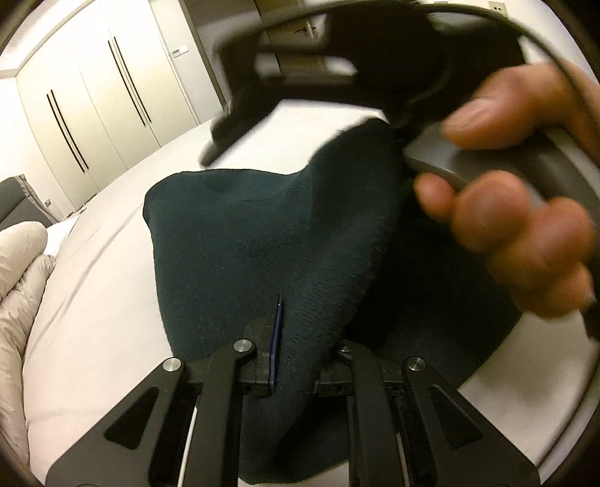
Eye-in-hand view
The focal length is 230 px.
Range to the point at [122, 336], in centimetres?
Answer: Estimated at 23.2 centimetres.
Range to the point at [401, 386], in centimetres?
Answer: Estimated at 6.3 centimetres.
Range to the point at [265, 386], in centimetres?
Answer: Estimated at 6.6 centimetres.
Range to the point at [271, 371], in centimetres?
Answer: Estimated at 7.0 centimetres.
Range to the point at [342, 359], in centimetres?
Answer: Estimated at 7.4 centimetres.
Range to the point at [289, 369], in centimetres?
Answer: Estimated at 7.6 centimetres.
